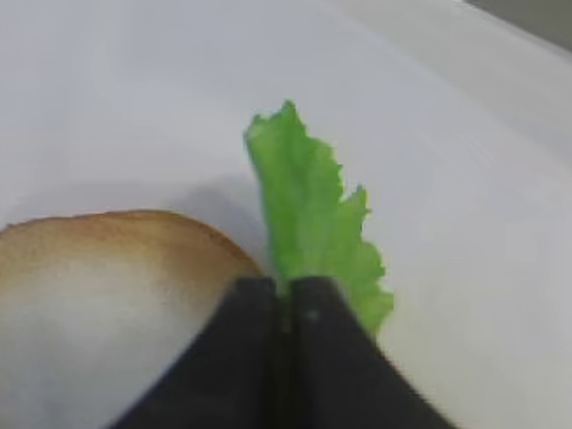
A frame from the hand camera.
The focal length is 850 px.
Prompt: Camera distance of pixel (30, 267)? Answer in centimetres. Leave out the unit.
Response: 22.0

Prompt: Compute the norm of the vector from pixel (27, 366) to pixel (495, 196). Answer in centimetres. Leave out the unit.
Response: 12.7

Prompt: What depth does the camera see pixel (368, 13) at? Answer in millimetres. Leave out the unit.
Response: 240

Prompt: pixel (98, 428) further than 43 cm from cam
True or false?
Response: false

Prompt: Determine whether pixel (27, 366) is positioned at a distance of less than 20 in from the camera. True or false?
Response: true

